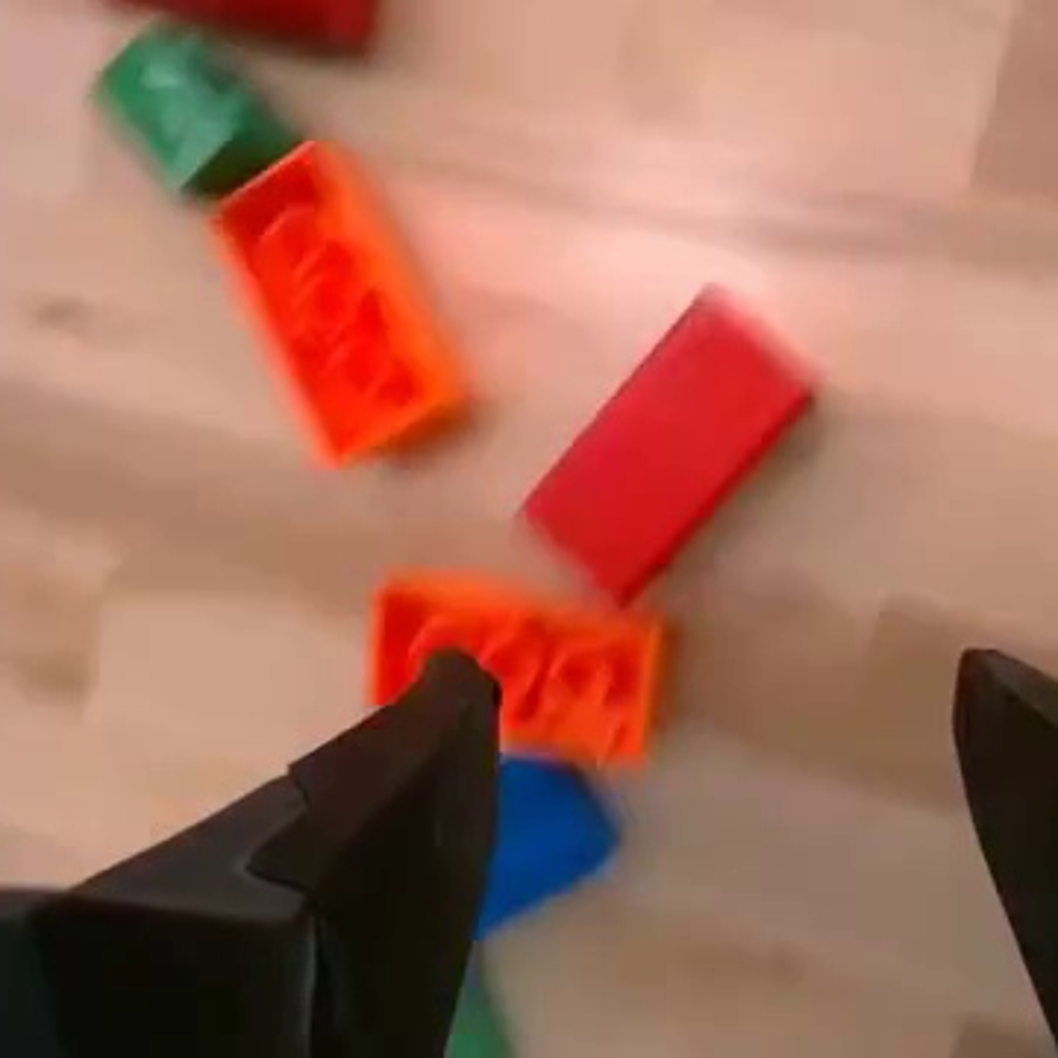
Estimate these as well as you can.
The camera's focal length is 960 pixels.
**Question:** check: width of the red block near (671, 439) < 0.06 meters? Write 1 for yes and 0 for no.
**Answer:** 1

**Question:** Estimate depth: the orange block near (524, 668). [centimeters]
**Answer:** The depth is 21 centimeters.

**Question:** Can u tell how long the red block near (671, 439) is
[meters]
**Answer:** Somewhere around 0.06 meters.

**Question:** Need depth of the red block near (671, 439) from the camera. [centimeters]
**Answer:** Depth: 19 centimeters.

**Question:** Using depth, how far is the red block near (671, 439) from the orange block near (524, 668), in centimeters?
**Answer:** It's about 6 centimeters.

